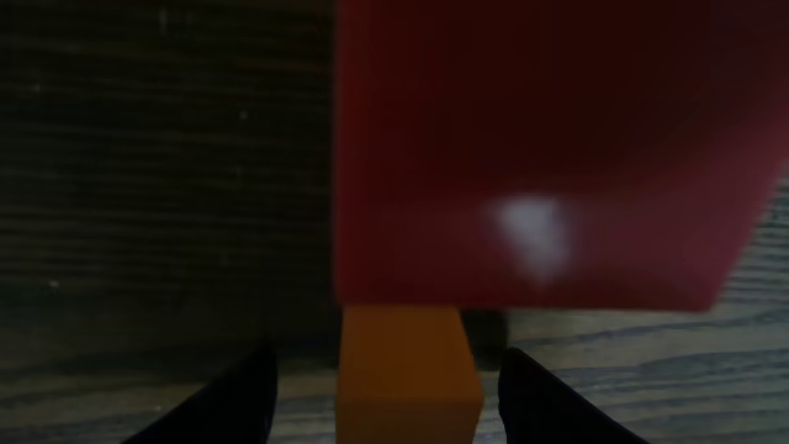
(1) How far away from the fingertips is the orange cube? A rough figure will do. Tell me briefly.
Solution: Roughly 29mm.
